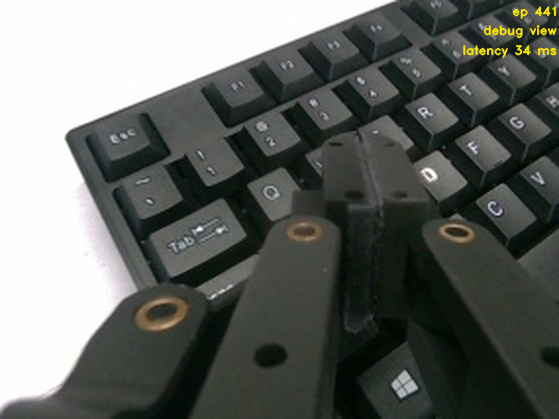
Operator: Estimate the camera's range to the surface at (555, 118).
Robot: around 13.0 cm
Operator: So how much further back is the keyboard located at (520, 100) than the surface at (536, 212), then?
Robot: around 2.2 cm
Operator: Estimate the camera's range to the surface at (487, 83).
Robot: around 14.1 cm
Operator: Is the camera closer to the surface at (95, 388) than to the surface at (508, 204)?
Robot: yes
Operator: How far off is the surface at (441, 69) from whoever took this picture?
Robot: around 14.5 cm
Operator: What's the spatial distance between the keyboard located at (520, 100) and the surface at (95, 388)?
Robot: around 14.8 cm
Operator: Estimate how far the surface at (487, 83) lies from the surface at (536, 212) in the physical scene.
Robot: around 5.2 cm
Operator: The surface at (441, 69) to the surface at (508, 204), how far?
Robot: around 5.8 cm
